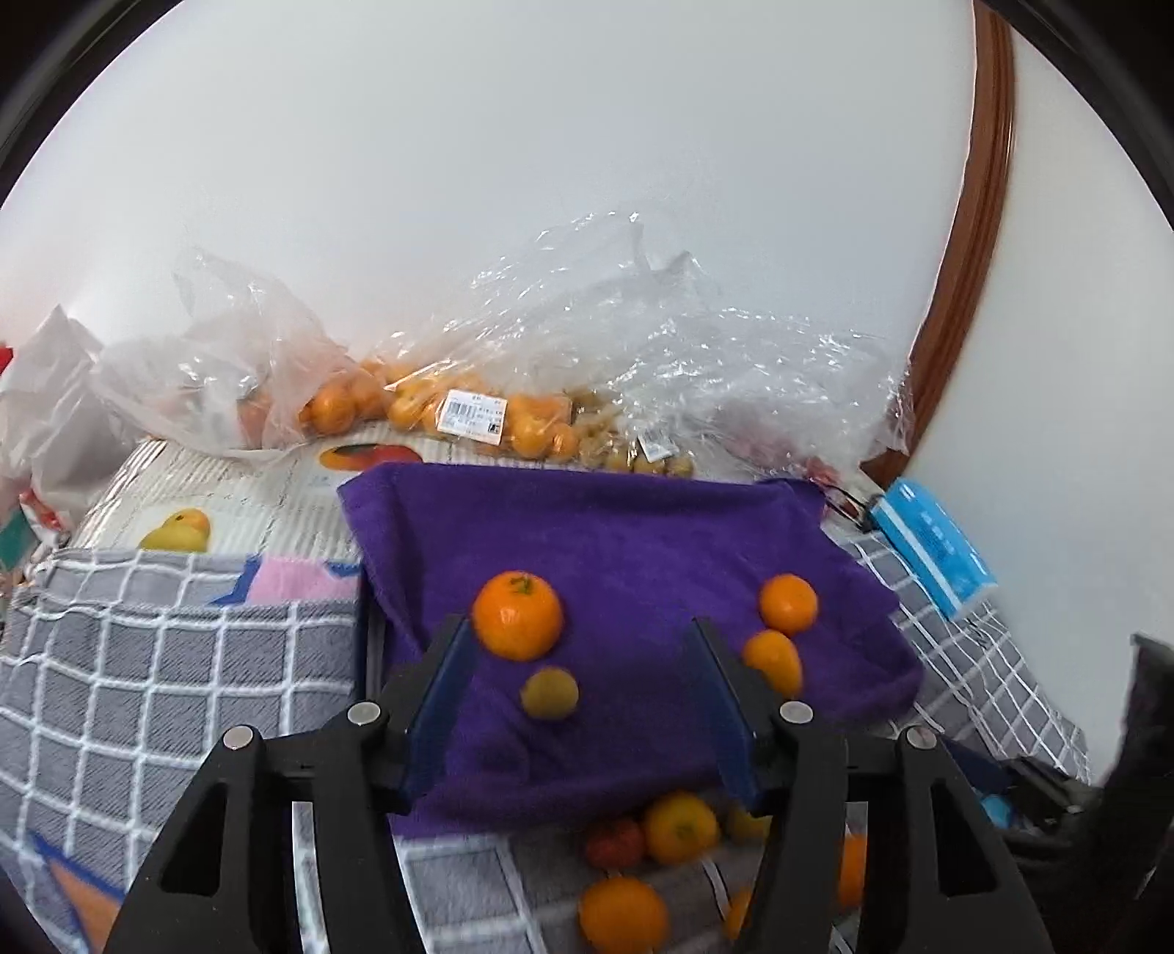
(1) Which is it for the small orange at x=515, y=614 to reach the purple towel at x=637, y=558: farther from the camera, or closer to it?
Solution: farther
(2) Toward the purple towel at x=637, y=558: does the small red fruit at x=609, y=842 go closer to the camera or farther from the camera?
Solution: farther
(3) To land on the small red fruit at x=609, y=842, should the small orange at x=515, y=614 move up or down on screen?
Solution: down
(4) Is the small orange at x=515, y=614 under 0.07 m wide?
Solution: yep
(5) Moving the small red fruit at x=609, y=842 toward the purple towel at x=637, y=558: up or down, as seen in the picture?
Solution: up
